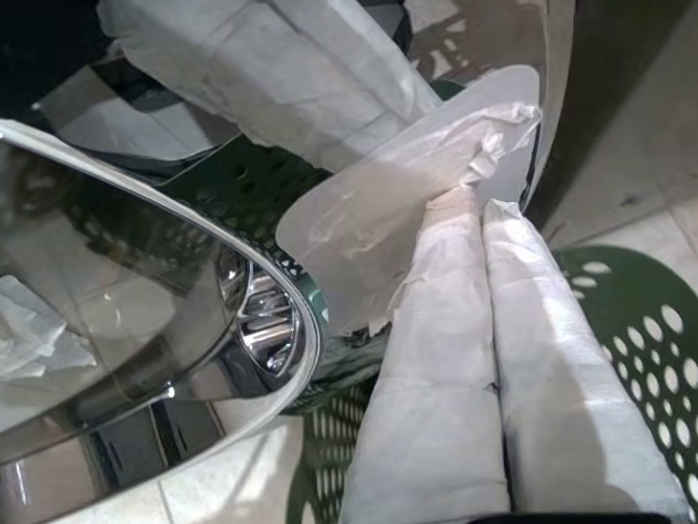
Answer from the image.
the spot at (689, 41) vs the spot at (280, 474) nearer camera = the spot at (689, 41)
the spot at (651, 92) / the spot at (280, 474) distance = 568 mm
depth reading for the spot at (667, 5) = 245 mm
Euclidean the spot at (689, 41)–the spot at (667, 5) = 43 mm
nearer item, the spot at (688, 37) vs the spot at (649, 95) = the spot at (688, 37)
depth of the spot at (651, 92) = 323 mm
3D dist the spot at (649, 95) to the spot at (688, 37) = 56 mm
